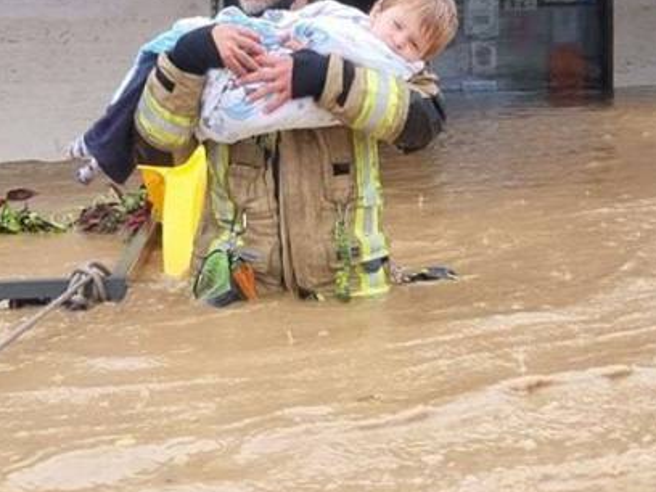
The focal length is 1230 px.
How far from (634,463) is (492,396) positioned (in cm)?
58

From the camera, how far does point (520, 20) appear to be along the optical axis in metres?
14.8

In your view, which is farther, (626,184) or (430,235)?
(626,184)

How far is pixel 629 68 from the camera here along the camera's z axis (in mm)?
14544

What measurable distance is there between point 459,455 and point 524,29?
12.3 metres

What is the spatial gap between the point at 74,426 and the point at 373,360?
1.01 m

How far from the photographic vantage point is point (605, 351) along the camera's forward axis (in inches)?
159

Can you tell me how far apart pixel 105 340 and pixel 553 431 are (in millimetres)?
1707

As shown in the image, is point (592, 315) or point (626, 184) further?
point (626, 184)

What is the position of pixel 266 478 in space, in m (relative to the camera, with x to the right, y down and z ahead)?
(-0.15, 0.56, 3.04)

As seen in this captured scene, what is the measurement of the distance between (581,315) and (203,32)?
1.68m

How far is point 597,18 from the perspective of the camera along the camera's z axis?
14844 millimetres

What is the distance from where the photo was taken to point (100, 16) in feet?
31.8

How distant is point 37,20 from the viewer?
9.67 meters

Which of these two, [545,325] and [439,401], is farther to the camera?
[545,325]

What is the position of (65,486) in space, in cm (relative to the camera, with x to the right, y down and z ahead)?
(-64, 58, 301)

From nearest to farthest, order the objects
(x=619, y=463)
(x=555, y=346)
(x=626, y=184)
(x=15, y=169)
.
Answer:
(x=619, y=463), (x=555, y=346), (x=626, y=184), (x=15, y=169)

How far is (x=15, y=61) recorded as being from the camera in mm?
9739

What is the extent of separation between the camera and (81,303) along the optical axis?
4.76 metres

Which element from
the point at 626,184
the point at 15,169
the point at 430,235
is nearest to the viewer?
the point at 430,235

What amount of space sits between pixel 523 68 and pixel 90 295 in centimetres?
1086

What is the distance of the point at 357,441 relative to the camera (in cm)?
326

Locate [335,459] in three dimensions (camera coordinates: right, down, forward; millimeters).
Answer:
(17, 535, 3150)
